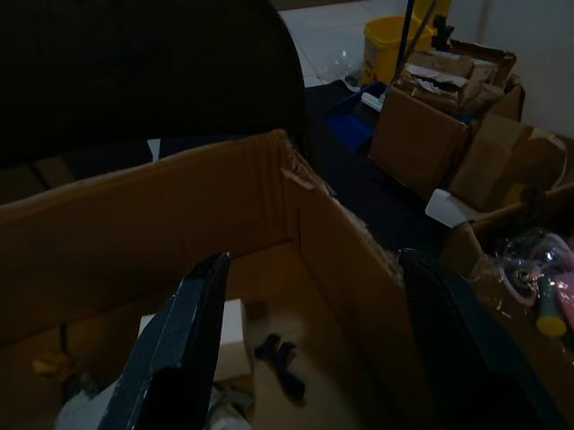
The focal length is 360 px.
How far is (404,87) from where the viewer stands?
3.240 ft

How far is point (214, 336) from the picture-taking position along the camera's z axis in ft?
0.295

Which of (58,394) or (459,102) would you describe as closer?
(58,394)

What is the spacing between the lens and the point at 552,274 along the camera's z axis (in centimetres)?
47.4

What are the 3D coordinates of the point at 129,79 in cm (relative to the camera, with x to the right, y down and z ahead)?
(-16.1, -13.4, 36.9)

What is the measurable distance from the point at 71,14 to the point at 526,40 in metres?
1.055

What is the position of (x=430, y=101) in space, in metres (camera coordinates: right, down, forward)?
(0.367, -0.282, 0.935)

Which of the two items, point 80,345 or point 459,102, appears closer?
point 80,345

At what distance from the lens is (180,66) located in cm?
37.2

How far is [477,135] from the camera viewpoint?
874mm

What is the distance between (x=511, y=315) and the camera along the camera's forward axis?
0.502 metres

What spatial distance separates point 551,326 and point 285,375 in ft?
1.124

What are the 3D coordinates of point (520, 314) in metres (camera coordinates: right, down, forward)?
(0.316, 0.141, 0.490)

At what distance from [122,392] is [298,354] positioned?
1.166 ft

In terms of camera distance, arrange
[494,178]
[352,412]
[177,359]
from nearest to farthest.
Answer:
1. [177,359]
2. [352,412]
3. [494,178]

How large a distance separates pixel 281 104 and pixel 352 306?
223mm

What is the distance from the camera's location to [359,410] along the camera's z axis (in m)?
0.351

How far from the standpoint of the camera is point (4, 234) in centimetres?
33.1

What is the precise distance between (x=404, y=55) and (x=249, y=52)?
3.523 ft

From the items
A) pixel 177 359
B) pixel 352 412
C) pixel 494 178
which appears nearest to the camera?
pixel 177 359

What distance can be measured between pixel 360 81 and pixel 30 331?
1.485 m

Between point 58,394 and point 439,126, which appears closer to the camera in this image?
point 58,394

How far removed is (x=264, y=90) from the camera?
0.387 meters
